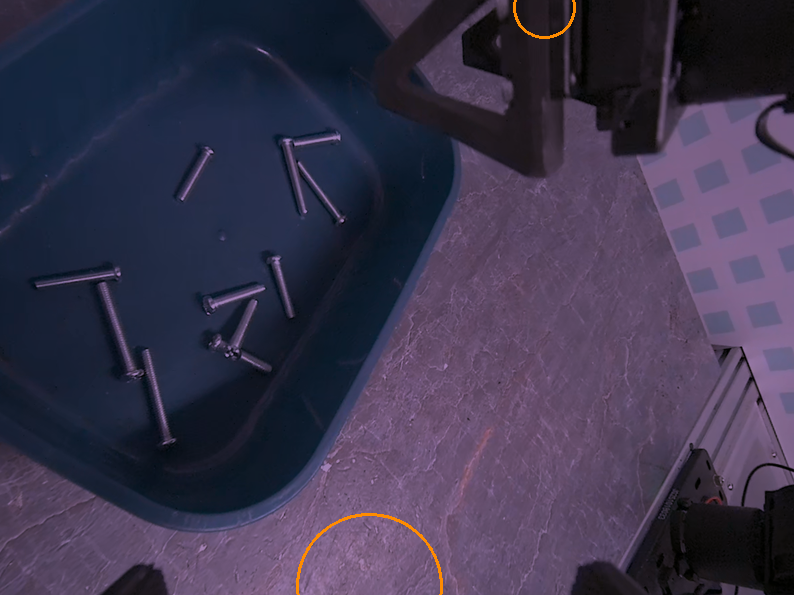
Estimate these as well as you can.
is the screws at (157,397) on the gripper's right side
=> No
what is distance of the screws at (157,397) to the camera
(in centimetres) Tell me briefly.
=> Looks like 20.1 cm.
